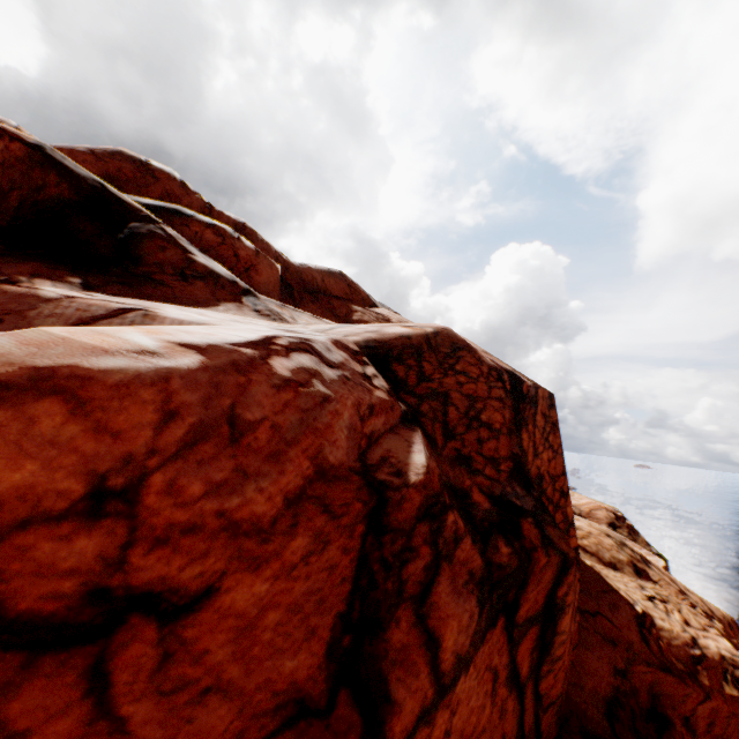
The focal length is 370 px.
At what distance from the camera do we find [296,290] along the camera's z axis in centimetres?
2116

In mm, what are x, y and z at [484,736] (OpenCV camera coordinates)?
(1657, 5286, 5328)

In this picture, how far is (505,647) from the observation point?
19.2ft

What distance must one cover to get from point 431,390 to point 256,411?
426cm

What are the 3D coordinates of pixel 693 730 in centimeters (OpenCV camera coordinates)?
(776, 864, 885)

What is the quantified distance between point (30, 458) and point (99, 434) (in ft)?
1.35

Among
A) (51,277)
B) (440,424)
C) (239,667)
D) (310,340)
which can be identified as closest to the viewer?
(239,667)

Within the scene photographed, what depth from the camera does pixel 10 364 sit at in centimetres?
280

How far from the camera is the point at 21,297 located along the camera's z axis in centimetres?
692

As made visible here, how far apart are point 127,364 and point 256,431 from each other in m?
1.36

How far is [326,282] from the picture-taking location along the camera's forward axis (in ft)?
78.7

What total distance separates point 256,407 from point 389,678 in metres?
3.51

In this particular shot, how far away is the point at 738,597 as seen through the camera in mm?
55281

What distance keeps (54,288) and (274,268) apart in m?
10.8

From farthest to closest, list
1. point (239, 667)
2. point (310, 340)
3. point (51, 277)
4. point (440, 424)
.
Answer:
point (51, 277) > point (440, 424) > point (310, 340) > point (239, 667)

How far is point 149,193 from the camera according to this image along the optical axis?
54.5 feet

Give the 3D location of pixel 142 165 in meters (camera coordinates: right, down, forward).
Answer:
(-10.57, -9.50, 17.22)

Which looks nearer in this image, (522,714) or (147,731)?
(147,731)

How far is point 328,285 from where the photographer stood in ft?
78.9

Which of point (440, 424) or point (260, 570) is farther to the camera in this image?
point (440, 424)

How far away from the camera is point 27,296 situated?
6.98m

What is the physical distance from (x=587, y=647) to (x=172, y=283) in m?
14.4
